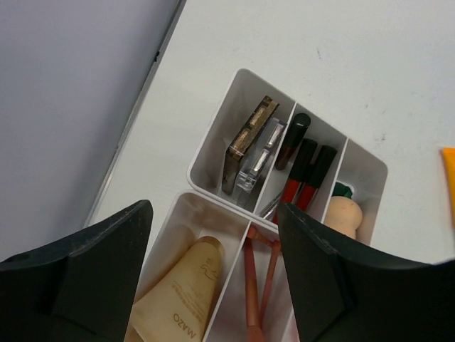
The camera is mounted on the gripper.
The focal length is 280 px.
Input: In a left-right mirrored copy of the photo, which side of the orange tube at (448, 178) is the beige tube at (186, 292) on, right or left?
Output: Right.
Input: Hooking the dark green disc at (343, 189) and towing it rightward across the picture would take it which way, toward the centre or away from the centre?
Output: Away from the centre.
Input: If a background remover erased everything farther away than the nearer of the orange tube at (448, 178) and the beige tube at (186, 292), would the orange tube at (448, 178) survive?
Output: No.
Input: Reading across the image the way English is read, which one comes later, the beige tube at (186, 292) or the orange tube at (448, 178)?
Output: The orange tube.
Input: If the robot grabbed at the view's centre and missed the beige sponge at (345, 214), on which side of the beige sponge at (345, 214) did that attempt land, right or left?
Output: Left.
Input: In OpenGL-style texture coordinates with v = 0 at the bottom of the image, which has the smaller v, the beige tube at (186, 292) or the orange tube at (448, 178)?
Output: The beige tube.
